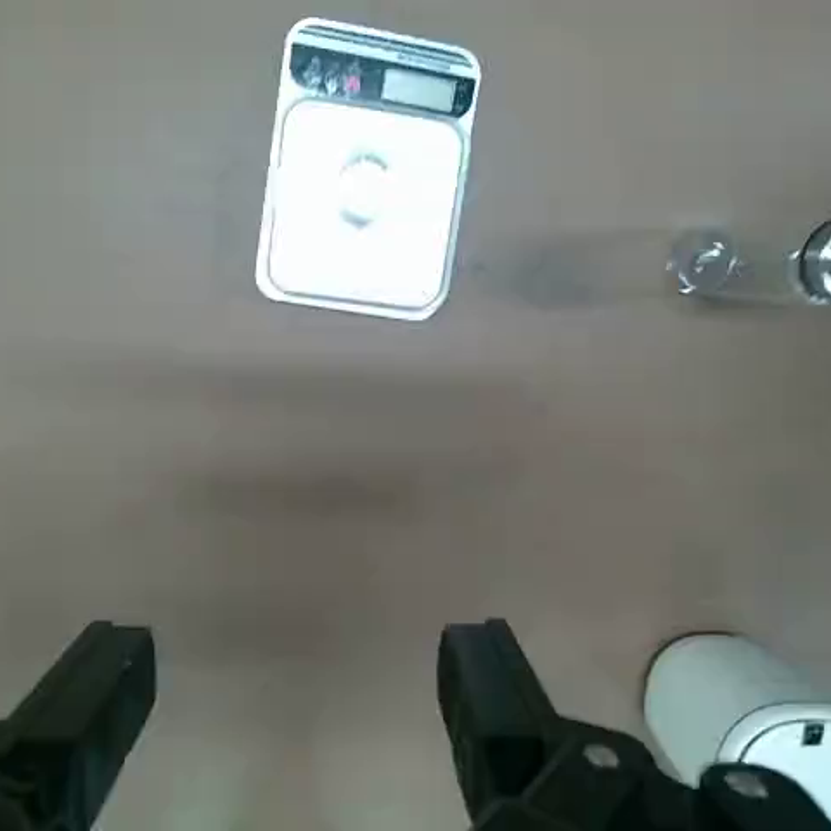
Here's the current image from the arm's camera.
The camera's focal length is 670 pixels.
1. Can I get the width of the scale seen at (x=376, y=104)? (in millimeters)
Best guess: 146 mm.
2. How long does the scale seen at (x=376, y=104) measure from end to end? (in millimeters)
It's about 205 mm long.
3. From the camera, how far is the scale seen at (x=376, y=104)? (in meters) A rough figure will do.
I'd say 0.50 m.
